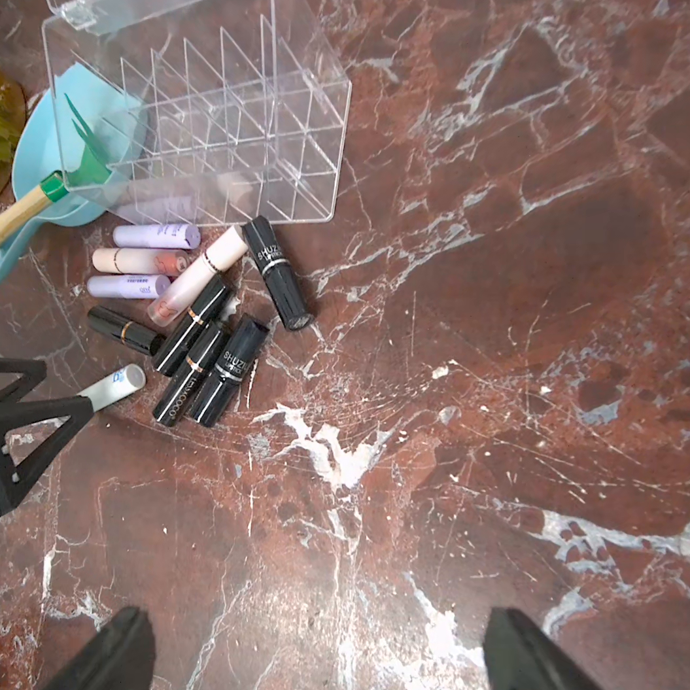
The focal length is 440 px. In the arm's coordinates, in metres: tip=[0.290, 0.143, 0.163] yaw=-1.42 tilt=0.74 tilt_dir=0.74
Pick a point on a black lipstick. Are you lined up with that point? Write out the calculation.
Black lipstick: pixel (207, 347)
Spot straight below the gripper: (454, 514)
Error right in the picture ~ -0.158 m
Error up in the picture ~ 0.094 m
Picture right, in the arm's axes = (cos(yaw), sin(yaw)) = (cos(-1.42), sin(-1.42)) = (0.150, -0.989)
Picture up, in the arm's axes = (-sin(yaw), cos(yaw)) = (0.989, 0.150)
Move = error right * picture right + error up * picture up = -0.158 * (0.150, -0.989) + 0.094 * (0.989, 0.150) = (0.069, 0.170) m
Goal = tip + move = (0.290, 0.143) + (0.069, 0.170) = (0.359, 0.313) m
Length of the move = sqrt(0.069**2 + 0.170**2) = 0.183 m
Lined up (within 0.02 m)? 0.183 >= 0.02, so no
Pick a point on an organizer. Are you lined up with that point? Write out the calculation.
Organizer: pixel (220, 140)
Spot straight below the gripper: (454, 514)
Error right in the picture ~ -0.161 m
Error up in the picture ~ 0.244 m
Picture right, in the arm's axes = (cos(yaw), sin(yaw)) = (cos(-1.42), sin(-1.42)) = (0.150, -0.989)
Picture up, in the arm's axes = (-sin(yaw), cos(yaw)) = (0.989, 0.150)
Move = error right * picture right + error up * picture up = -0.161 * (0.150, -0.989) + 0.244 * (0.989, 0.150) = (0.217, 0.196) m
Goal = tip + move = (0.290, 0.143) + (0.217, 0.196) = (0.507, 0.339) m
Length of the move = sqrt(0.217**2 + 0.196**2) = 0.292 m
Lined up (within 0.02 m)? 0.292 >= 0.02, so no
